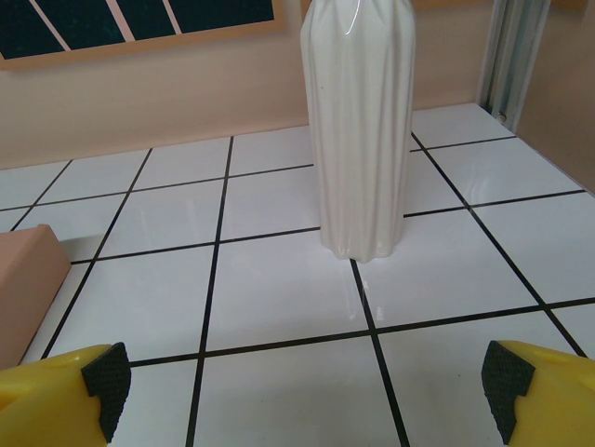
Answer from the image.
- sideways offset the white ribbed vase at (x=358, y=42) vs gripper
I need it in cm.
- 2.5 cm to the right
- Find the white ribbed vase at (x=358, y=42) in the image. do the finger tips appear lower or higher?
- lower
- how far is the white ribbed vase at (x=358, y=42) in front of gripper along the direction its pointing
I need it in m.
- approx. 0.119 m
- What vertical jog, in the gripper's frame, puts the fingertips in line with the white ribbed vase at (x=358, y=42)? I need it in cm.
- 7.3 cm up
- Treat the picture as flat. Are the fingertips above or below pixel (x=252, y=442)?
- above
